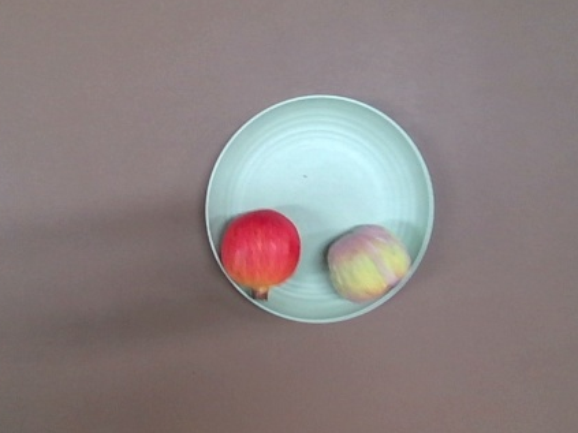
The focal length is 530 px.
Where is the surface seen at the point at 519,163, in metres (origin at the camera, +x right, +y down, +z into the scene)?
(0.234, -0.053, 0.552)

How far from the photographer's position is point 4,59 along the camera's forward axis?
522 mm

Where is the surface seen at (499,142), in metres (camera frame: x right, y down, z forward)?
(0.212, -0.073, 0.549)

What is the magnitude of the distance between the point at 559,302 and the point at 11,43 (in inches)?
24.49

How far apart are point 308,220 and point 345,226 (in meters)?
0.038

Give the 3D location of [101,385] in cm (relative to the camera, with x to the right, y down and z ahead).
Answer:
(-20.7, 18.7, 56.1)

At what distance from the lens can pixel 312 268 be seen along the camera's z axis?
1.809 feet

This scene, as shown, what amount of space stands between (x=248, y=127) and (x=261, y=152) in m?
0.030

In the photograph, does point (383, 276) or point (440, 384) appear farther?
point (440, 384)

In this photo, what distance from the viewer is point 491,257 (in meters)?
0.562

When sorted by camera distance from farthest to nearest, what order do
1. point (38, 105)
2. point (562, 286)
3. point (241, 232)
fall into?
point (562, 286)
point (38, 105)
point (241, 232)

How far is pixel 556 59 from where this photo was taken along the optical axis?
0.542 m

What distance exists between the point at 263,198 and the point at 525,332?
0.318 meters

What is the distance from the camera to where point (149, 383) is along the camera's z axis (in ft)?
1.848

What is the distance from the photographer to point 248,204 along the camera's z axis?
0.542 m

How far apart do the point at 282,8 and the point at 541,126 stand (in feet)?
0.930

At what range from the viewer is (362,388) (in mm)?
573

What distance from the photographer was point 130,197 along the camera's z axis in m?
0.542

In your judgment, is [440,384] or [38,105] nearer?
[38,105]

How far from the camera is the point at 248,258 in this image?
477 mm

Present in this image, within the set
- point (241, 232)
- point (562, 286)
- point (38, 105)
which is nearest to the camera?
point (241, 232)

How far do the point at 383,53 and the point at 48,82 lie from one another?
0.332 metres
